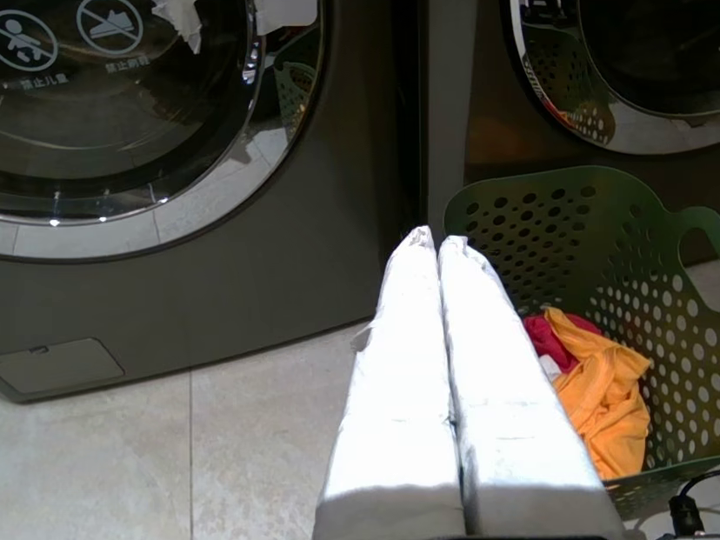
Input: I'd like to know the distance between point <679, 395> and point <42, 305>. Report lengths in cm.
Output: It's about 80.1 centimetres.
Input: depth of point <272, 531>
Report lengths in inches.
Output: About 29.7 inches.
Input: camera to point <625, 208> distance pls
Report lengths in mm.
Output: Point <625, 208> sits about 729 millimetres away.
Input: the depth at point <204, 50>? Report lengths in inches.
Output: Estimated at 22.2 inches.
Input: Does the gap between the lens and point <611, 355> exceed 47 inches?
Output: Nope
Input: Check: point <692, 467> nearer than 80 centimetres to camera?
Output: Yep
